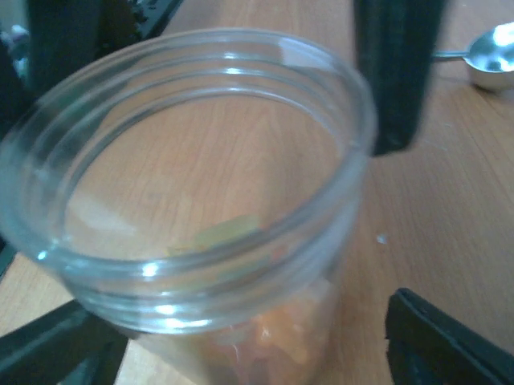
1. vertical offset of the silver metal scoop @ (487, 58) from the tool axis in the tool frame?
Up 59 mm.
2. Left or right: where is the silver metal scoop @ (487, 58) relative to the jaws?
Right.
